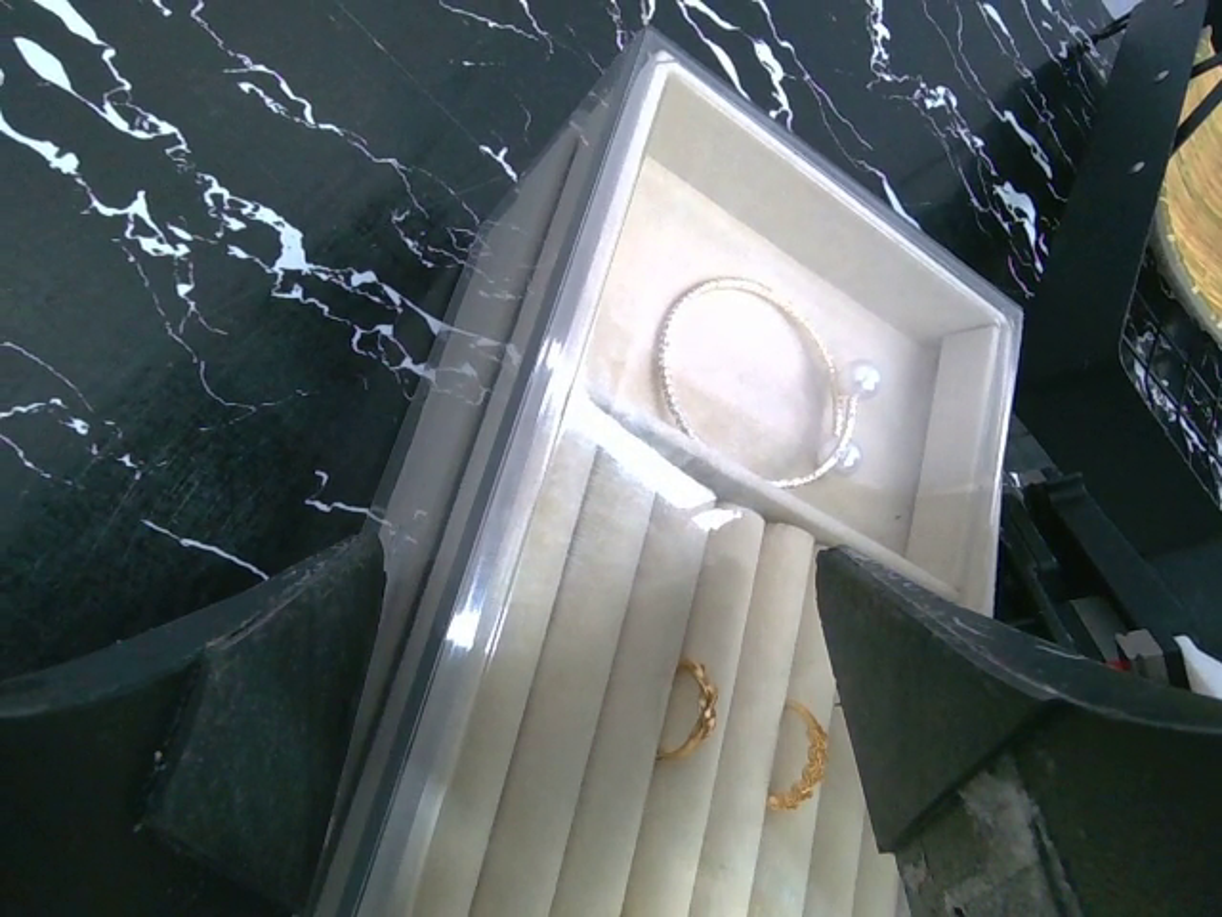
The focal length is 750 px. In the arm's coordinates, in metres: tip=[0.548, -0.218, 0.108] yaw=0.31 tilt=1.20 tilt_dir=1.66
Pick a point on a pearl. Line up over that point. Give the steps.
Pearl: pixel (863, 373)
Spot straight below the gripper: (591, 565)
Error right in the picture ≈ 0.087 m
Error up in the picture ≈ 0.062 m
Picture right, in the arm's axes = (cos(yaw), sin(yaw)) = (cos(0.31), sin(0.31)) = (0.952, 0.305)
Picture up, in the arm's axes = (-sin(yaw), cos(yaw)) = (-0.305, 0.952)
Move = error right × picture right + error up × picture up = 0.087 × (0.952, 0.305) + 0.062 × (-0.305, 0.952) = (0.064, 0.086) m
New position = tip + move = (0.548, -0.218) + (0.064, 0.086) = (0.612, -0.132) m
Distance to move = √(0.064² + 0.086²) = 0.107 m
Lined up before the move (within 0.02 m)? 0.107 ≥ 0.02, so no
